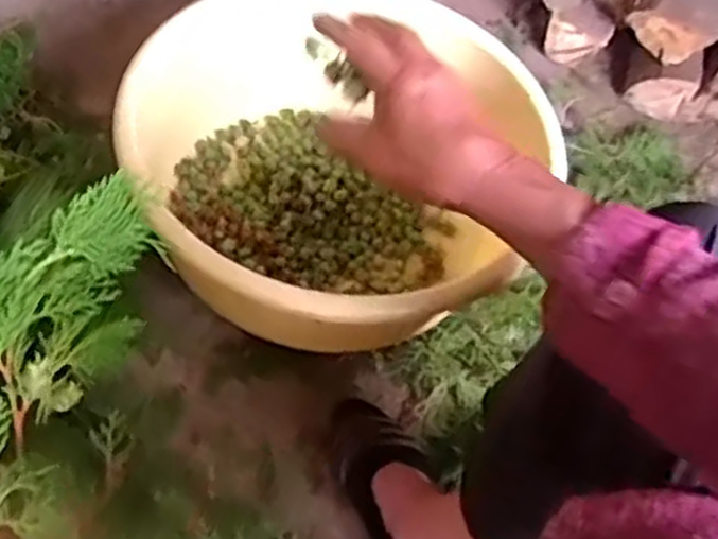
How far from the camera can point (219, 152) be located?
1020 mm

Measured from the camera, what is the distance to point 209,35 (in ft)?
3.239

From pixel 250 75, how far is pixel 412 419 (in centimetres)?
45.0

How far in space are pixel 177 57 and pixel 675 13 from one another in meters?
0.631

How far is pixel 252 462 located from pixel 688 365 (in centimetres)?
50.7

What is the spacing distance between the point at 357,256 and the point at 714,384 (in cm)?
58.3

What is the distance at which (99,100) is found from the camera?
1073 millimetres

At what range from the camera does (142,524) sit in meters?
0.748

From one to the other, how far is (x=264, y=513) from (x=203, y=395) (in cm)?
12.5

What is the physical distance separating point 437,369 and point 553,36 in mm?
527

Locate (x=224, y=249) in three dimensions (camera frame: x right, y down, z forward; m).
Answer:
(-0.151, -0.023, 0.925)

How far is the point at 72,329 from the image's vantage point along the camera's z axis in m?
0.399

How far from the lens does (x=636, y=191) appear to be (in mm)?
1102

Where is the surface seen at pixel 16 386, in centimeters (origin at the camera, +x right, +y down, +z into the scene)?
(-15.7, 5.3, 38.0)

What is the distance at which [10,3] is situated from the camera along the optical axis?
110.1cm

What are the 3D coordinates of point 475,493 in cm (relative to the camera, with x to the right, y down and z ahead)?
(8.4, 16.8, 71.4)

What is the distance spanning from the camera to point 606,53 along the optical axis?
3.977ft

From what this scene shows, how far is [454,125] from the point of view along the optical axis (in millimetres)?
454
